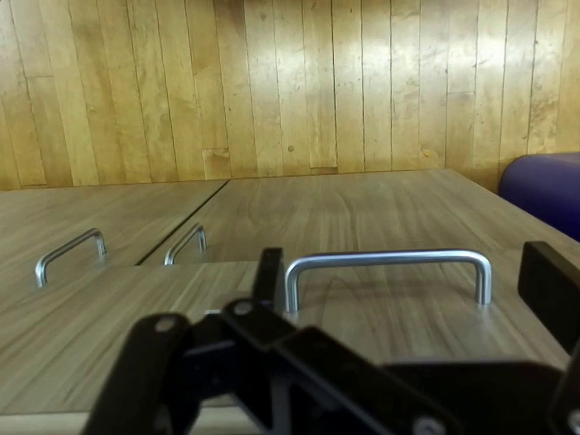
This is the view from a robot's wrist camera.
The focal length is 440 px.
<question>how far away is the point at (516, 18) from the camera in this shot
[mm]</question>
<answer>848 mm</answer>
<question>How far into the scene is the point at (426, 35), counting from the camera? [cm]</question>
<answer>86.8 cm</answer>
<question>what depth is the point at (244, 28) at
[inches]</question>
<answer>34.9 in</answer>
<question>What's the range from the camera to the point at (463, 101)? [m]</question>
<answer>0.896 m</answer>
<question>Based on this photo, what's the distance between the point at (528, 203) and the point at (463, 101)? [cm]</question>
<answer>25.2 cm</answer>
